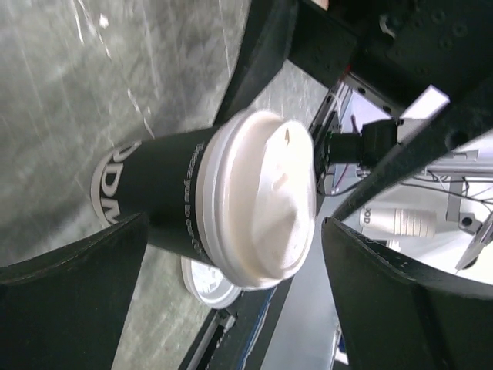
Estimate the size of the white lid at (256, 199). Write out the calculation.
Physical size: about 8.2 cm
Edges: (256, 112), (256, 288)
Size in pixels = 288 - 112 = 176 px
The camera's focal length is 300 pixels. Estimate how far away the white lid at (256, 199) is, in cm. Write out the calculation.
Depth = focal length * physical size / size in pixels = 300 * 8.2 / 176 = 14.0 cm
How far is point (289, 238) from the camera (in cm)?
15.1
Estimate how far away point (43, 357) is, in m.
0.076
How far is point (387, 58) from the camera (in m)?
0.176
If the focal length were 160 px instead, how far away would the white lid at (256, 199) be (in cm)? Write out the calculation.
Depth = focal length * physical size / size in pixels = 160 * 8.2 / 176 = 7.5 cm
